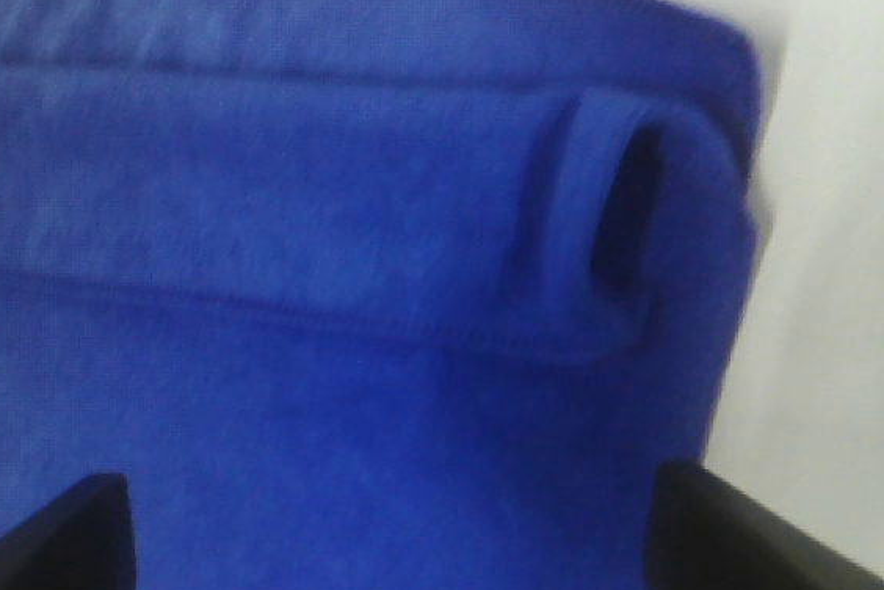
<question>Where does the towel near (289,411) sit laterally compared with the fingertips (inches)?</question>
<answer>Just about 0.9 inches left.</answer>
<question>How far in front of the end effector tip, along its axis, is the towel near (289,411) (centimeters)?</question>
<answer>Approx. 8.0 centimeters.</answer>
